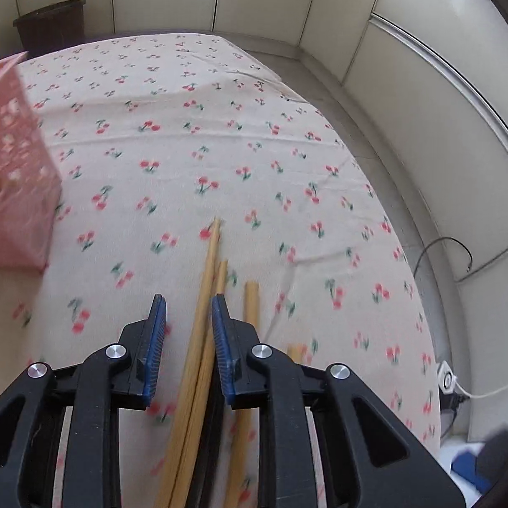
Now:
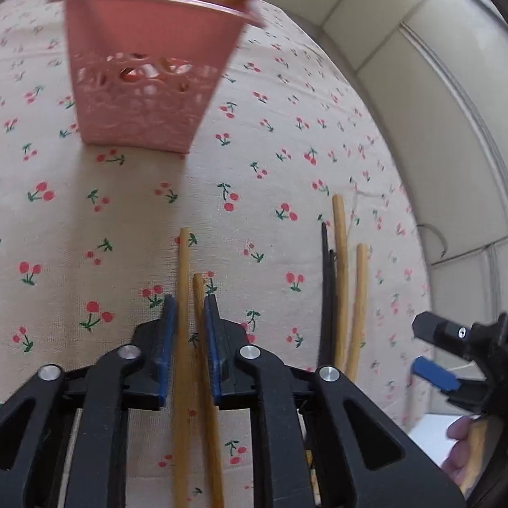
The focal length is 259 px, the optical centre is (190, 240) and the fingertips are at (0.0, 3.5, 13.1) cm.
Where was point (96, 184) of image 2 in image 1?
out of view
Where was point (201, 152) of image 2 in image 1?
[58, 263]
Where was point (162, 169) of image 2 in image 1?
[21, 289]
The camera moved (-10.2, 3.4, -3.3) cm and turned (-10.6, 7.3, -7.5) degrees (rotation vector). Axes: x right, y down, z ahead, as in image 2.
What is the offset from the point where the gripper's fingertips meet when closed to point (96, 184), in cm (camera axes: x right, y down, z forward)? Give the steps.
Same point in image 1: out of view, so can't triangulate
Depth ≈ 13.6 cm
Right of the camera ≈ -5.3 cm
Down from the camera ≈ -3.1 cm
From the fingertips = (right, down, depth) - fingertips = (-5.3, -3.1, 13.6) - (0.0, 3.5, 13.1) = (-5.3, -6.6, 0.5) cm
Between the fingers? no
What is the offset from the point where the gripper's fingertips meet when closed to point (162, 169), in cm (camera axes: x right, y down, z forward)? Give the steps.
Same point in image 1: (21, 289)
Lens distortion: too large to triangulate
Depth ≈ 14.9 cm
Right of the camera = (x - centre x) * depth / focal length = (162 - 190) * 14.9 / 259 = -1.6 cm
Down from the camera = (y - centre y) * depth / focal length = (169 - 240) * 14.9 / 259 = -4.1 cm
From the fingertips = (right, down, depth) - fingertips = (-1.6, -4.1, 14.9) - (0.0, 3.5, 13.1) = (-1.6, -7.6, 1.8) cm
Between the fingers? no
